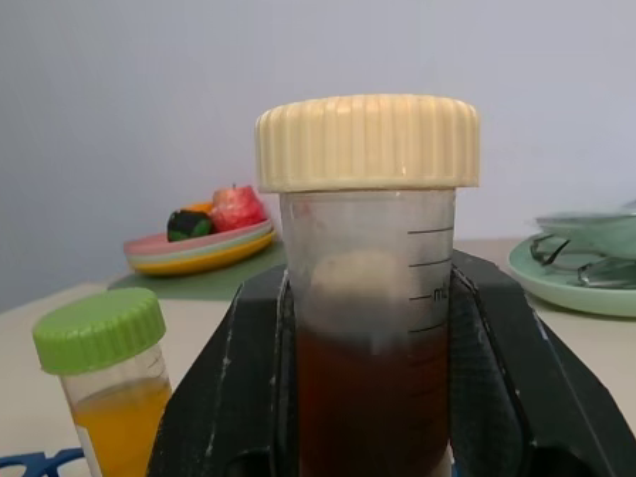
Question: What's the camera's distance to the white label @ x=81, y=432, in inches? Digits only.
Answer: 5.8

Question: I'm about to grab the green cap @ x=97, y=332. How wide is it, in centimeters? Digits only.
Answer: 3.0

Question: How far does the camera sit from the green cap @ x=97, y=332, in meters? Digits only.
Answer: 0.135

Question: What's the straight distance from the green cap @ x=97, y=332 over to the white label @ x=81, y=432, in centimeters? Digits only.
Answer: 3.2

